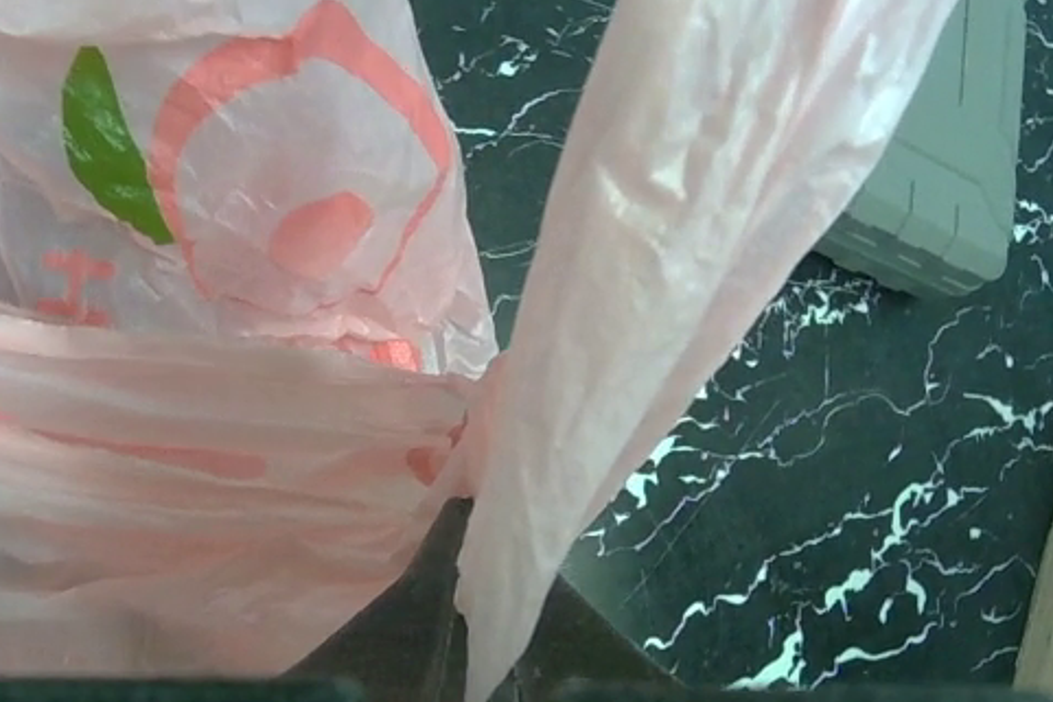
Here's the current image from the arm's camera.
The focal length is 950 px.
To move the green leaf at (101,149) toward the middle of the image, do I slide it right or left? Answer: Right
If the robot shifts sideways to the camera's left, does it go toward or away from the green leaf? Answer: Toward
